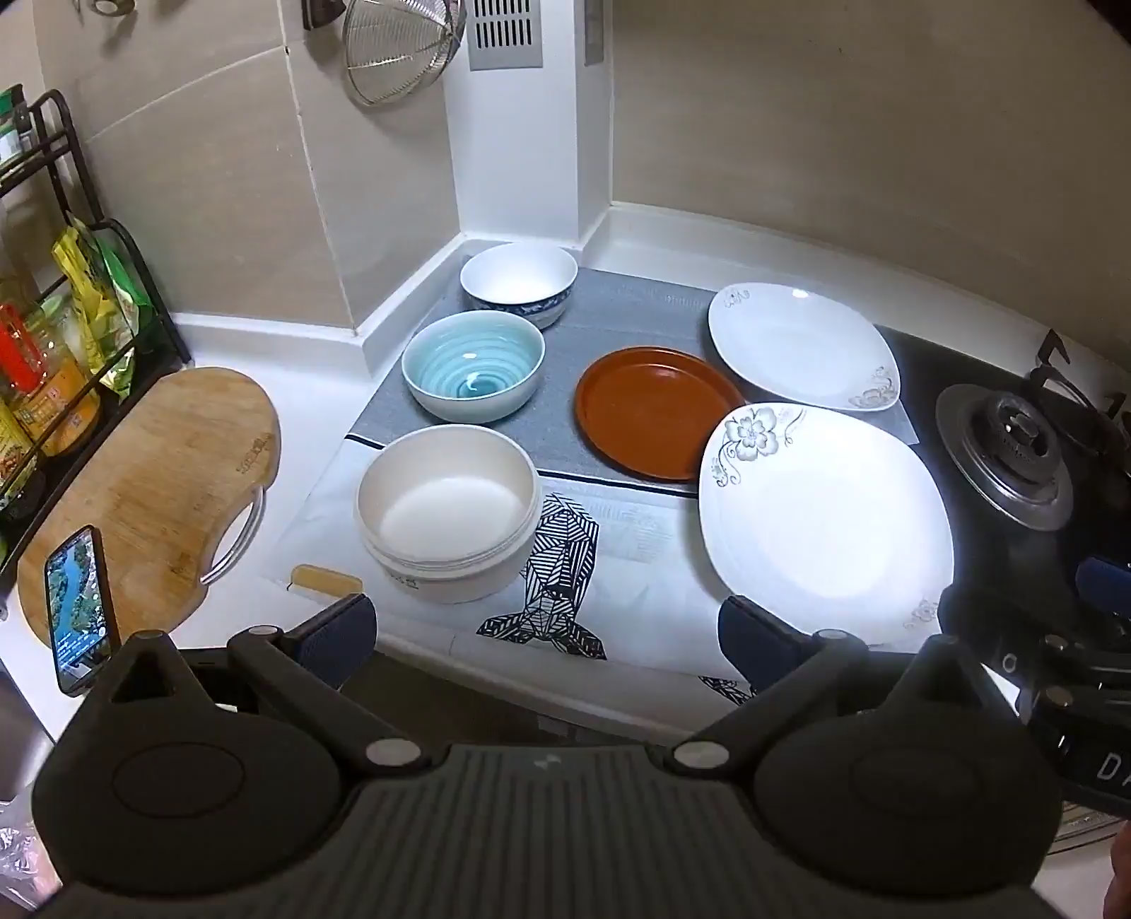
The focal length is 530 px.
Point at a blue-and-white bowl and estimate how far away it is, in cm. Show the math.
Position in the image: (473, 368)
Edges: (401, 367), (540, 367)
Size in the image = 540 − 401 = 139 px
Real size ≈ 11.8 cm
Distance = focal length × real size / size in the image = 530 × 11.8 / 139 = 45.0 cm
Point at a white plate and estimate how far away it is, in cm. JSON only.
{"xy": [822, 518], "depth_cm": 35.8}
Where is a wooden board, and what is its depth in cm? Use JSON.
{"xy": [182, 464], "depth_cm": 39.7}
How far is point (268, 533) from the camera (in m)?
0.37
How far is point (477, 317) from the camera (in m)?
0.45
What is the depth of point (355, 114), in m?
0.34
